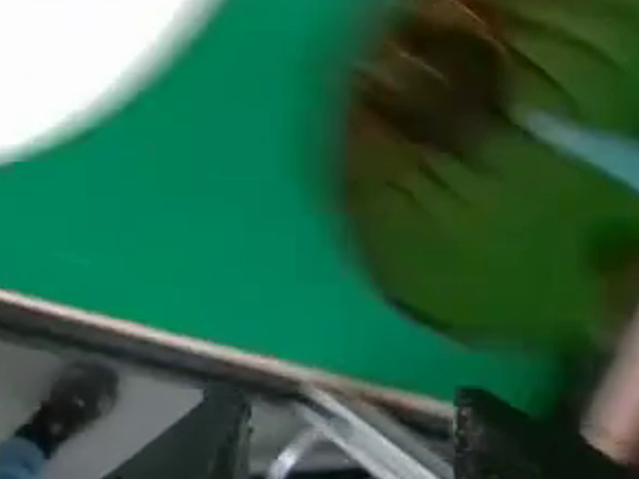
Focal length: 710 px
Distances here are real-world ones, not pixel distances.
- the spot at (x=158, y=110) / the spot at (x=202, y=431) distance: 222mm
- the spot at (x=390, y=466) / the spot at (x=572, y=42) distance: 190mm
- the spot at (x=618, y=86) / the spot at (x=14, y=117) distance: 231mm
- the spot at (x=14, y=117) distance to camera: 287mm
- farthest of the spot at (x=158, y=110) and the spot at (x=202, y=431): the spot at (x=158, y=110)
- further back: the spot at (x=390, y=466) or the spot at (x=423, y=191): the spot at (x=390, y=466)
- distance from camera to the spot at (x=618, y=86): 255mm
